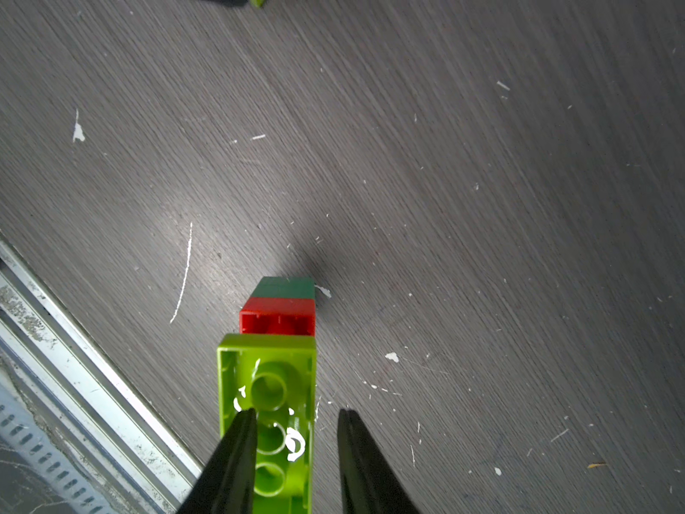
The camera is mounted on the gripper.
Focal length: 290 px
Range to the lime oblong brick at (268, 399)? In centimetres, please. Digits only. 8.8
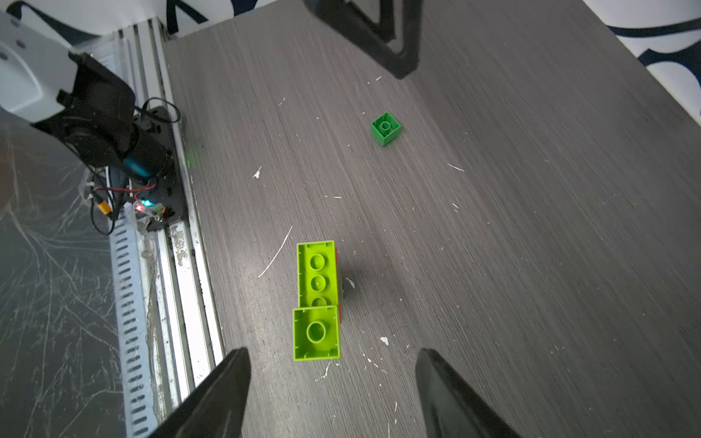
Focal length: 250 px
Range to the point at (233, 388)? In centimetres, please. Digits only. 7.6
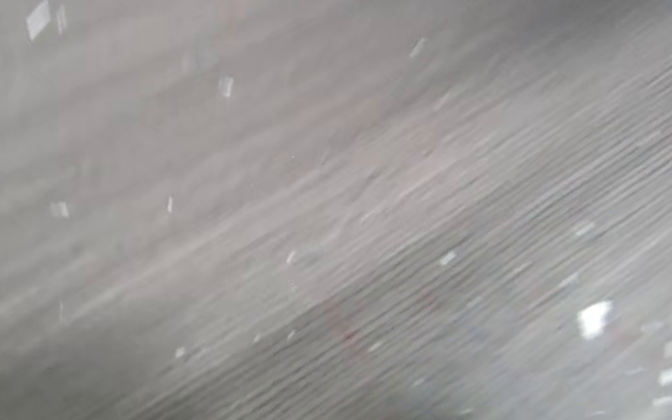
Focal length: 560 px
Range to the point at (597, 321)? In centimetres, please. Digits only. 19.1
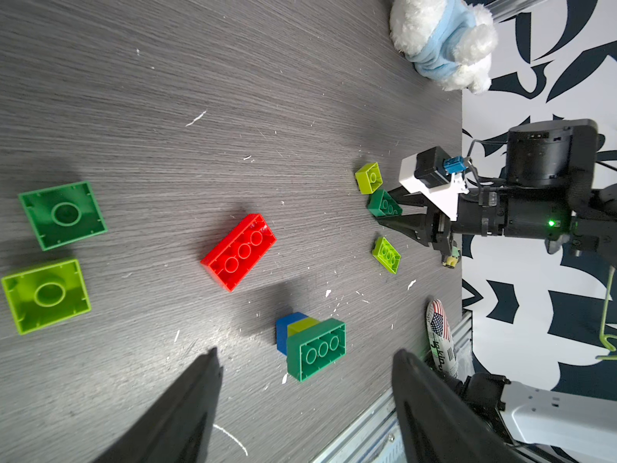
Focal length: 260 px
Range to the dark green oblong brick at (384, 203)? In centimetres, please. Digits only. 38.7
